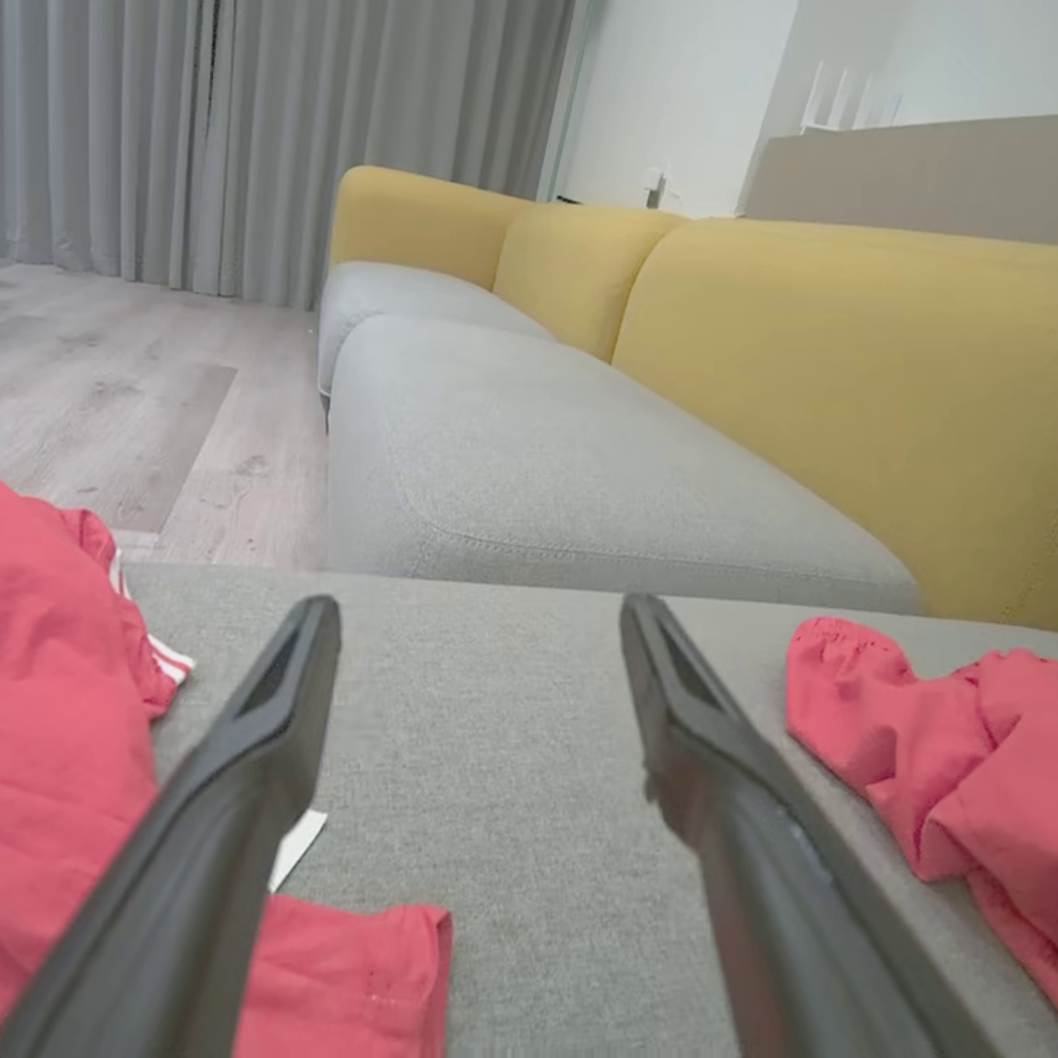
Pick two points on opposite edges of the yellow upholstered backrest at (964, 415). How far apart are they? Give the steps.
True size ~ 40.8 cm
Opposite edges: (927, 598), (1000, 243)
Apparent size = sqrt((1000 - 927)**2 + (598 - 243)**2) = 362 px
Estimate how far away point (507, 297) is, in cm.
243.2
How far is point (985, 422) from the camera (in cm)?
72.1
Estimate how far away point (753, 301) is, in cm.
113.8
